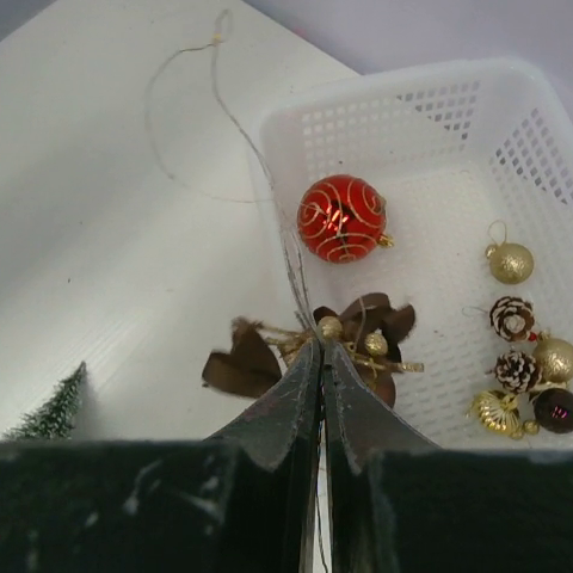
[request] Plotting raw top-origin pixel (x, y) centers on a standard y-up chart, which point sits nearer the chart's bottom, the red bauble or the pine cone?
[reply] The red bauble.
[request] Which would hide a smaller part of the camera image when carried close to the lens, the pine cone or the red bauble?
[reply] The pine cone.
[request] Which of the red bauble or the gold ball would need the larger backdrop to be photographed in full?
[reply] The red bauble.
[request] Seen through the front of a slide of this image, which side holds the gold ball, right or left?
[reply] Right.
[request] Suppose a calibration error shifted a marker from the gold ball to the red bauble. In which direction is the shift, right or left?
[reply] Left.
[request] If the picture were flipped upside down, would the pine cone be above the red bauble?
[reply] Yes.
